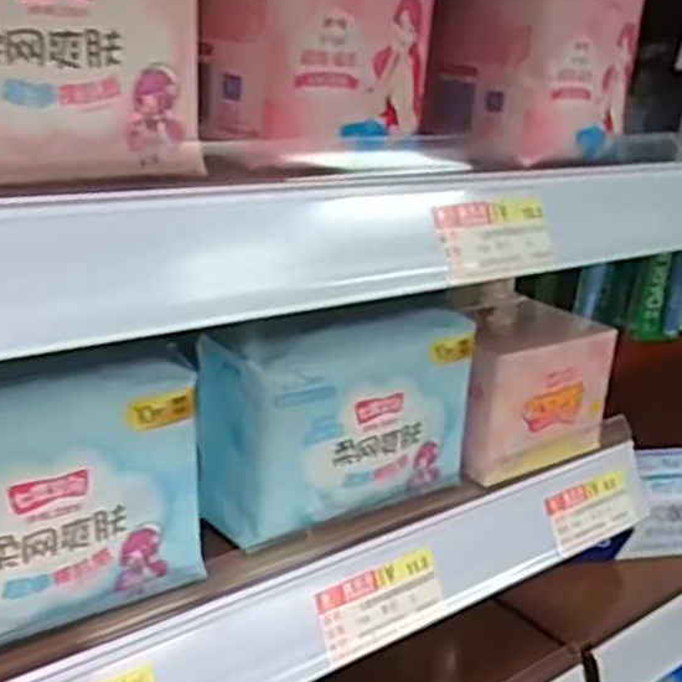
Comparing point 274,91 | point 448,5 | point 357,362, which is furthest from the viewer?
point 448,5

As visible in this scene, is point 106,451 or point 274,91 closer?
point 106,451

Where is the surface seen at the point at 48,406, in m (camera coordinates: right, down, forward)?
(-0.090, 0.020, 0.281)

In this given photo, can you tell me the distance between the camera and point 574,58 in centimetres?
39.0

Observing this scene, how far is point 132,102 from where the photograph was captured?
0.272 meters

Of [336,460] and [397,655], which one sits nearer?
[336,460]

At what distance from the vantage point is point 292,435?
0.347 meters

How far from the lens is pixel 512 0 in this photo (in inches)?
15.10

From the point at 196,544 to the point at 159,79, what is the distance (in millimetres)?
165

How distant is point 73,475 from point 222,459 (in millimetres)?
85

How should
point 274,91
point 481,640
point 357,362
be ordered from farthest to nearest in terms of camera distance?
point 481,640 → point 357,362 → point 274,91

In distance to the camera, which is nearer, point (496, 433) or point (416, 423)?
point (416, 423)

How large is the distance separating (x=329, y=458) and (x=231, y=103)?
14.2 cm

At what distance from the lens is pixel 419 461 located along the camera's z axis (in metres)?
0.398

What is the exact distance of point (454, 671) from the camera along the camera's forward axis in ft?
2.420

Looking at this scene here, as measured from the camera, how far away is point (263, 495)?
0.355 metres

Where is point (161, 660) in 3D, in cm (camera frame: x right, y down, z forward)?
(-6.2, 11.1, 31.6)

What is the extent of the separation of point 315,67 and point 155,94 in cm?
7.2

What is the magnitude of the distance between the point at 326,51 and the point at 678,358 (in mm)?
755

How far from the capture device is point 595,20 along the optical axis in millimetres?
388

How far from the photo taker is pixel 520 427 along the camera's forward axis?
0.434 meters

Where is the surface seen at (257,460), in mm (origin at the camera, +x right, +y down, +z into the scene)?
(-32, 46, 351)
